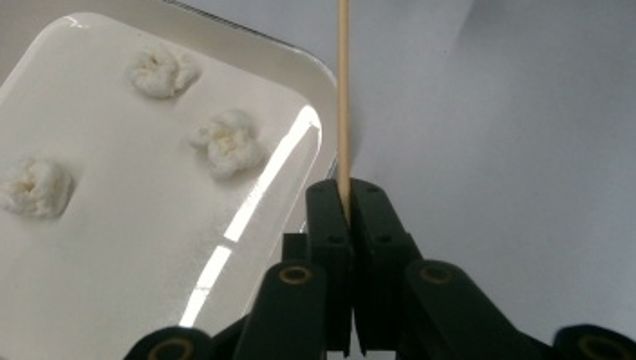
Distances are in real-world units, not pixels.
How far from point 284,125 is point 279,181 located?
2.3 centimetres

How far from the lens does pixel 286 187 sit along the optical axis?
5.82 inches

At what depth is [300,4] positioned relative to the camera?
0.173 m

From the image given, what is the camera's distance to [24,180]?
0.447 feet

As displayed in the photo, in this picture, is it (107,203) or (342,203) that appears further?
(107,203)

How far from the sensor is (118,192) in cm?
14.6

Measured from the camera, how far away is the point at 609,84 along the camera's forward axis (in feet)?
0.532

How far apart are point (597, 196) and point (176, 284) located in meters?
0.158

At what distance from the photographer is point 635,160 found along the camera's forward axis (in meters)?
0.154

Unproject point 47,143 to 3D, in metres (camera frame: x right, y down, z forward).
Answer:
(-0.108, -0.014, 0.151)

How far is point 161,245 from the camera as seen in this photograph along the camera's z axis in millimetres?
141

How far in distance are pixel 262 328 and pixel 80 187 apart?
12.4 centimetres

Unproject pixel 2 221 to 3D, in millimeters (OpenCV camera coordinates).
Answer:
(-120, 16, 143)

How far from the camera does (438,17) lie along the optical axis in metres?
0.171

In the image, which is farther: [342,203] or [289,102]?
[289,102]

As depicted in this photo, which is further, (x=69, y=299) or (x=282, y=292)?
(x=69, y=299)

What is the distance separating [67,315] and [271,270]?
107 mm
